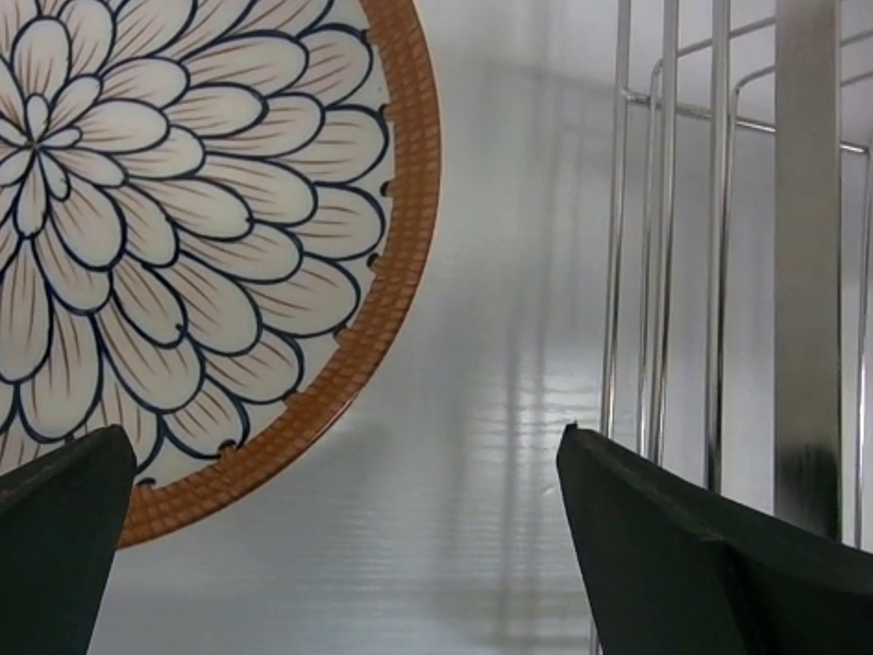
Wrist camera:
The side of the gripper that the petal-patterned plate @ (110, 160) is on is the left.
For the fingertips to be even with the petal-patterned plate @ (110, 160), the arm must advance 84 mm.
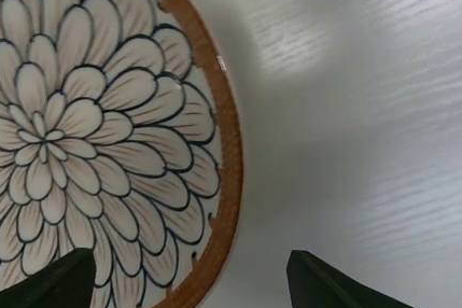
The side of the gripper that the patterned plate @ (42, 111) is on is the left.
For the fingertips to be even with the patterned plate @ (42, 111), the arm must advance 82 mm.
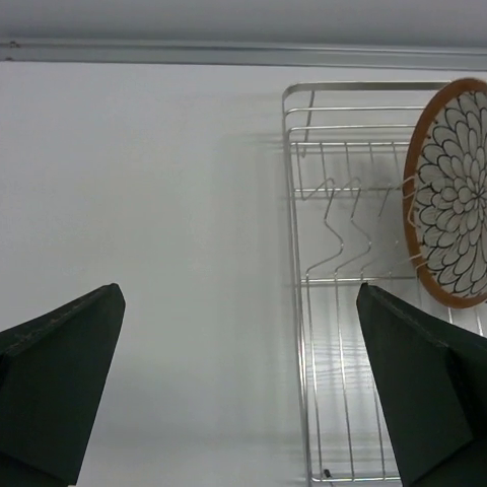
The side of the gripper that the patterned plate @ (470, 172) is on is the right.
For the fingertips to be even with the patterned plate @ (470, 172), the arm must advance 207 mm.
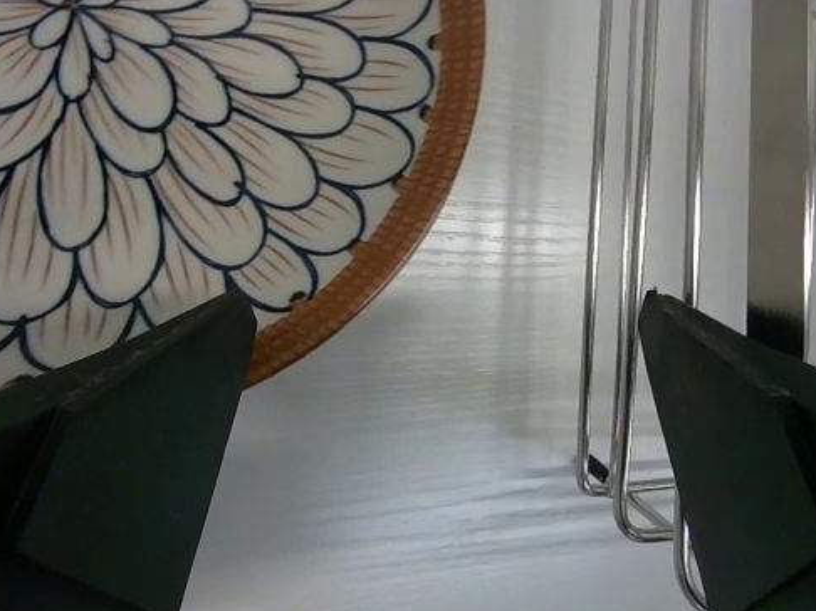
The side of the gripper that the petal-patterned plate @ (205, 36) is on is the left.
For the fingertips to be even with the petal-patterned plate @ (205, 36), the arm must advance 74 mm.
